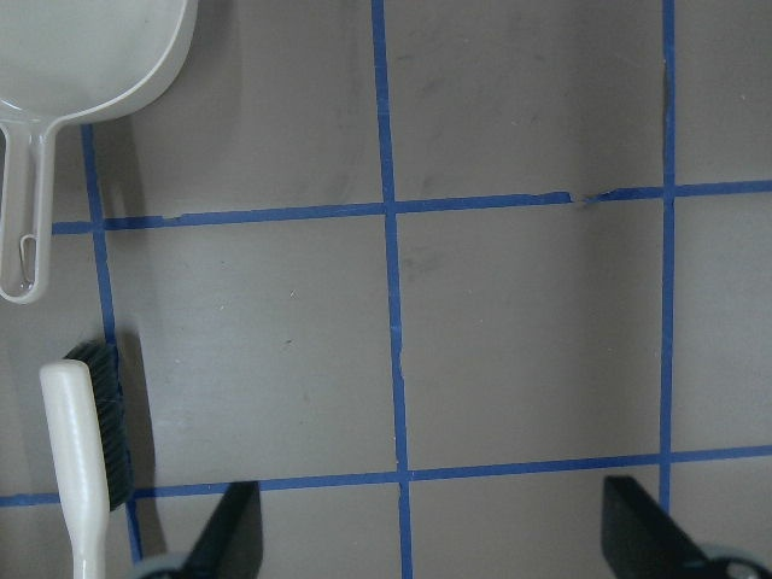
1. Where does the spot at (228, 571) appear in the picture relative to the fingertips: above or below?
Below.
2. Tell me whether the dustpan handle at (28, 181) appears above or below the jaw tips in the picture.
Above.
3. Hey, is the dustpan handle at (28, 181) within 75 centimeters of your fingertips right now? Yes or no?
Yes.
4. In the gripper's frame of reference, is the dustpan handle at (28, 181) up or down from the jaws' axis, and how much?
11.0 centimeters up.
